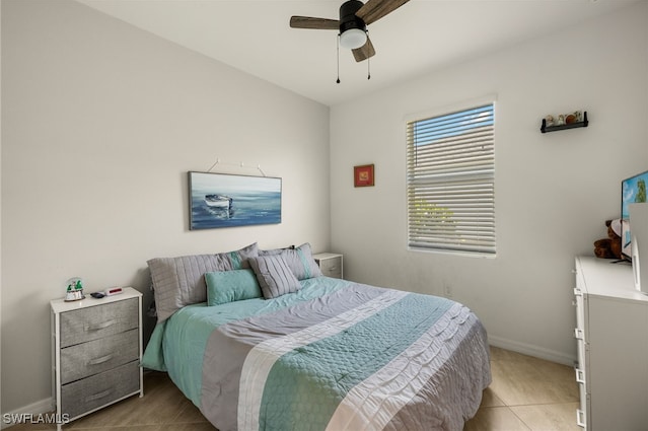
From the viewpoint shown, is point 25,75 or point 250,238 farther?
point 250,238

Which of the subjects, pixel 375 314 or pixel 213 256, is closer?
pixel 375 314

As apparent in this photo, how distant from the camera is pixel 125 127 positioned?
2.28 metres

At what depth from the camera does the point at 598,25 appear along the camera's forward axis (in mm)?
2236

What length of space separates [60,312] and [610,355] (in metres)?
2.96

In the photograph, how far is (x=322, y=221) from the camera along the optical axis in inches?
158

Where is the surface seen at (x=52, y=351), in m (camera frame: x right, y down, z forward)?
(-1.83, 0.92, 1.94)

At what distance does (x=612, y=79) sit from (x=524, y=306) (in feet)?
6.42

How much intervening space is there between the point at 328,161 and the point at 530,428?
10.9ft

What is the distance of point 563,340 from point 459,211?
1.37 metres

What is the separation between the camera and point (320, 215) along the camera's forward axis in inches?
157

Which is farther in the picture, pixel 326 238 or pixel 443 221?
pixel 326 238

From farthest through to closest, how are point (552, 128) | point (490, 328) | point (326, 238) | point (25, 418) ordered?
point (326, 238)
point (490, 328)
point (552, 128)
point (25, 418)

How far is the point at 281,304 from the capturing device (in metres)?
2.23

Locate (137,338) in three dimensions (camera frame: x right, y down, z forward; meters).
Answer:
(-1.34, 0.88, 2.07)

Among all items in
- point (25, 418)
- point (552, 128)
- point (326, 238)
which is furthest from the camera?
point (326, 238)

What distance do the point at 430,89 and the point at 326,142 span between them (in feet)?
4.94

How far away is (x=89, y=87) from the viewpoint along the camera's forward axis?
2.11 meters

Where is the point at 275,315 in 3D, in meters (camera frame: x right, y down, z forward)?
(-0.34, 0.70, 2.00)

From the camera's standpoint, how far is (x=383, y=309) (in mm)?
2071

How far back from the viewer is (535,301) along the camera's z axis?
256cm

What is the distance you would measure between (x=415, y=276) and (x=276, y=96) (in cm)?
264

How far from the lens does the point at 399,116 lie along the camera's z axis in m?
3.35
